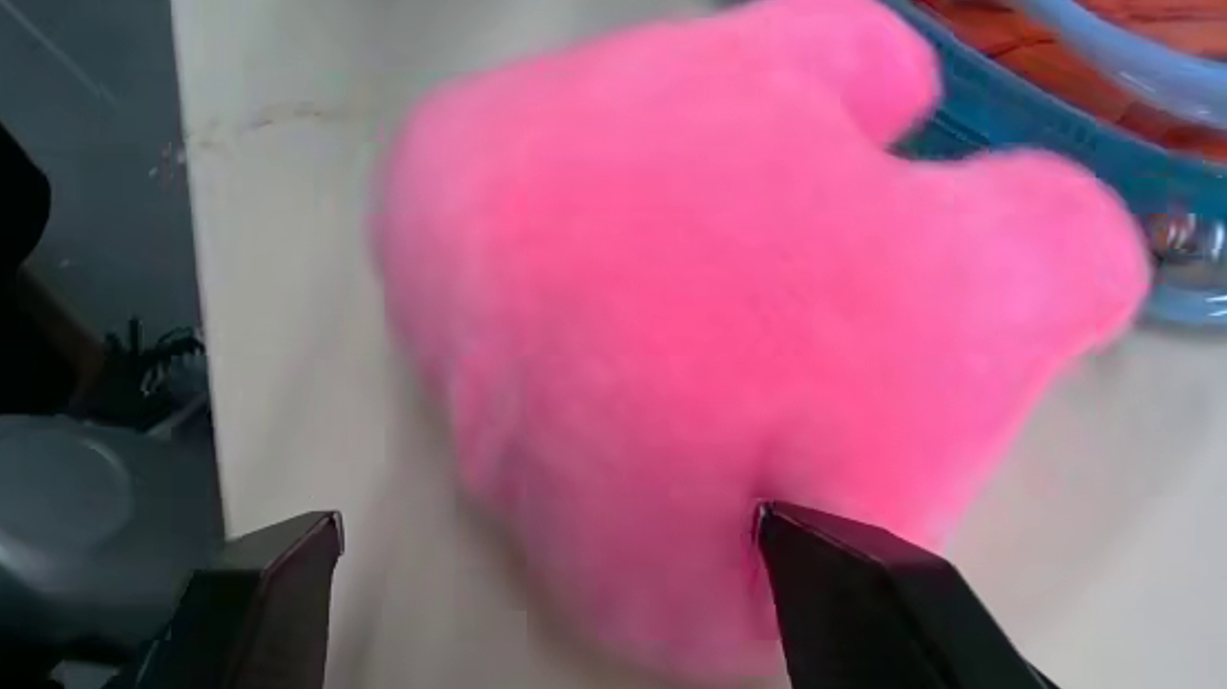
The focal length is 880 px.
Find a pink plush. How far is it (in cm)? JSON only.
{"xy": [683, 305], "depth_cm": 9.9}
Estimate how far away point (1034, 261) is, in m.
0.11
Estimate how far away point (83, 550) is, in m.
0.31
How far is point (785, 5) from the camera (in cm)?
11.8
